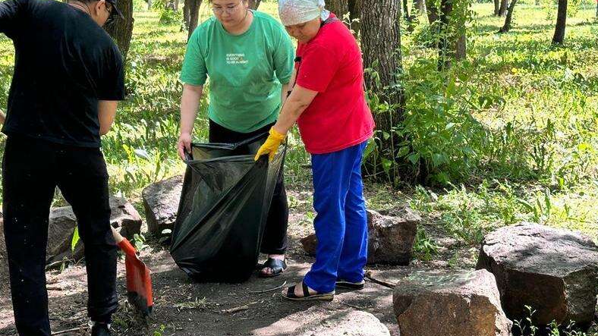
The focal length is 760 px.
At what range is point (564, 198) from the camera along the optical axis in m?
6.21

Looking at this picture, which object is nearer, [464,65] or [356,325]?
[356,325]

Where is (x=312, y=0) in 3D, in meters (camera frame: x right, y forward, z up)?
(0.07, 3.81, 0.84)

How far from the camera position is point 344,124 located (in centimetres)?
405

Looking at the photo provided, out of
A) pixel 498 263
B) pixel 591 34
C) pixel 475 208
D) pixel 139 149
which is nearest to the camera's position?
pixel 498 263

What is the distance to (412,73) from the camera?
6893 mm

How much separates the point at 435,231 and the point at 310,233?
91 cm

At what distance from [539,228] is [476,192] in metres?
2.39

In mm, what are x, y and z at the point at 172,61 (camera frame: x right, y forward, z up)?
(-3124, 18613, 2628)

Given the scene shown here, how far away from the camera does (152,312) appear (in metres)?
4.09

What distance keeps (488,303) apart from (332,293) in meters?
1.12

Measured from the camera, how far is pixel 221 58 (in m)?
4.37

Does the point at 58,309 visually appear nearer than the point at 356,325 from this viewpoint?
No

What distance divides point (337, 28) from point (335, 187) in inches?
33.3

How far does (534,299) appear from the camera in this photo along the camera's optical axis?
12.4 feet

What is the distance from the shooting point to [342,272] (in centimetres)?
448

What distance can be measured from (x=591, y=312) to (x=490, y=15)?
37.4 meters

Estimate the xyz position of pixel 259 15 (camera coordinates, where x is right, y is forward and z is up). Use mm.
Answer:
(-229, 4354, 879)

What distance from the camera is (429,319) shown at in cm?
344

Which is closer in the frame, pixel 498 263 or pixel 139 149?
pixel 498 263

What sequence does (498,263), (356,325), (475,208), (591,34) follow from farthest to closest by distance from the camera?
(591,34) → (475,208) → (498,263) → (356,325)

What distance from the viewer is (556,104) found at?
9.80 m

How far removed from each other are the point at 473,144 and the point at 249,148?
3113 mm
